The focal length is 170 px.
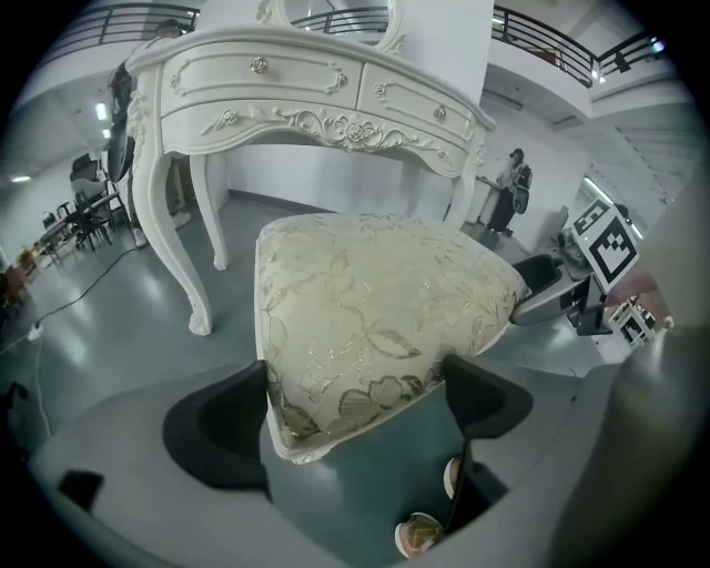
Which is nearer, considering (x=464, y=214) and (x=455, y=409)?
(x=455, y=409)

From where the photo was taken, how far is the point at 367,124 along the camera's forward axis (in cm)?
29.7

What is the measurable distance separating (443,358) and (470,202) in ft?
2.218

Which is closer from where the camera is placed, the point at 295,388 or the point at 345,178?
the point at 295,388

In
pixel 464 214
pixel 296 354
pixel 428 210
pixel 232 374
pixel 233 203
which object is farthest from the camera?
pixel 233 203

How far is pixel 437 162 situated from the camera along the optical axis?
0.391 m

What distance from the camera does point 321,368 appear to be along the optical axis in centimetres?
8.2

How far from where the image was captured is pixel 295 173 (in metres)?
1.215

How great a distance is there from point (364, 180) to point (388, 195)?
0.677 ft

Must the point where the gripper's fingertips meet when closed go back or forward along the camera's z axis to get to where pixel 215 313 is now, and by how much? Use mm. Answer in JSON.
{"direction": "forward", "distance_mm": 441}

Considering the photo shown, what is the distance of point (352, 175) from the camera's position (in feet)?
3.562

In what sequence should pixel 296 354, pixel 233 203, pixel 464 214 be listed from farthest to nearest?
1. pixel 233 203
2. pixel 464 214
3. pixel 296 354

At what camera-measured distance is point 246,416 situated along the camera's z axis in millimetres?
60

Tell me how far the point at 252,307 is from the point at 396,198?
42.69 inches

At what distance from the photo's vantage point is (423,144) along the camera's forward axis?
0.352 metres

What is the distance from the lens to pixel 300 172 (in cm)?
119.7

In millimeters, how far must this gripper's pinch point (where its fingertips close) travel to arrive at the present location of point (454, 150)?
585

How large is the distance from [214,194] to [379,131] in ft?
5.717

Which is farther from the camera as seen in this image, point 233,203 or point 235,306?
point 233,203

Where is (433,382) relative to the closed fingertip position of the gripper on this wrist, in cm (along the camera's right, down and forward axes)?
(4.3, 1.4, -1.6)

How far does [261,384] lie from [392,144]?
49.4 centimetres

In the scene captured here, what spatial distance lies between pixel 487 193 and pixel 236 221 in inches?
135.04

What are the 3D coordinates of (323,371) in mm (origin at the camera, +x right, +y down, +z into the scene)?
(-17, 48, 81)

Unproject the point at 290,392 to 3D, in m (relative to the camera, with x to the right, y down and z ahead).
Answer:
(-0.035, 0.061, 0.077)

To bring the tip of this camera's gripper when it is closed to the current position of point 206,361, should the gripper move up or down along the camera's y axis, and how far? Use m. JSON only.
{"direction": "down", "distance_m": 0.217}

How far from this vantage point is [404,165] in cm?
74.6

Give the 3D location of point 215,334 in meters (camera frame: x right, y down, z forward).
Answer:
(-0.506, 0.199, 0.490)
